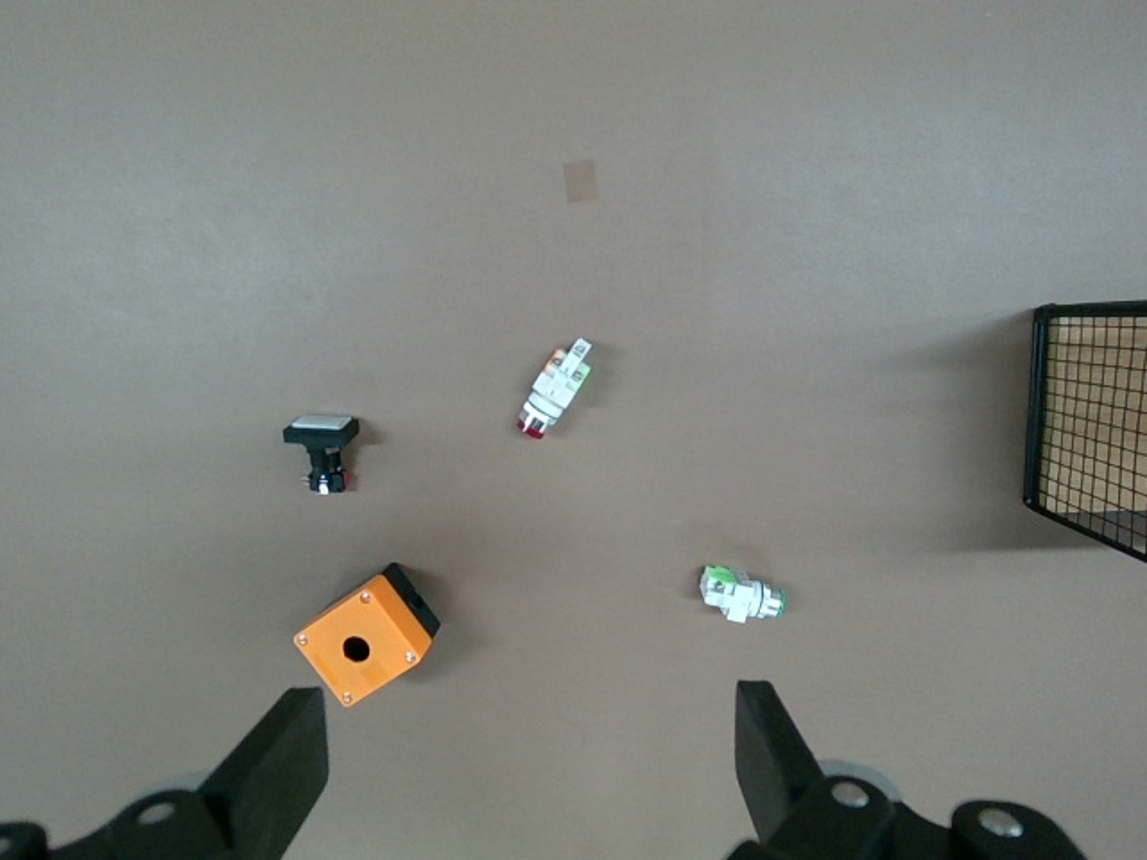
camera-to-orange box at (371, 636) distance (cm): 53.2
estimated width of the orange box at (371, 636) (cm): 9.7
